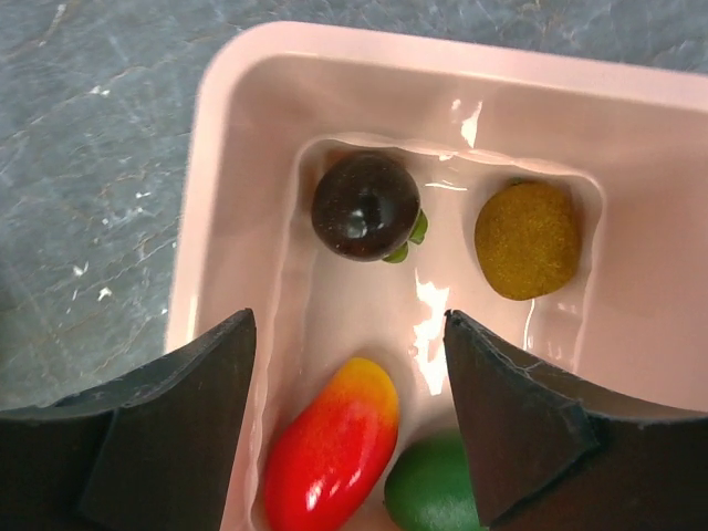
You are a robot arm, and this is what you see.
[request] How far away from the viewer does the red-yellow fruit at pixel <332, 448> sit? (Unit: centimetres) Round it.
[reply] 25 cm
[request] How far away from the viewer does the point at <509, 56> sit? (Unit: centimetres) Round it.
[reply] 14 cm
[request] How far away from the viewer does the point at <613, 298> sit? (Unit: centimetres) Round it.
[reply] 23 cm
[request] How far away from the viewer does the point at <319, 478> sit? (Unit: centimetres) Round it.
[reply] 24 cm
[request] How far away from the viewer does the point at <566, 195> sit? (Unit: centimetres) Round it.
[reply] 25 cm
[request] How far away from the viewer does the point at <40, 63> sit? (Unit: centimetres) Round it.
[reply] 30 cm
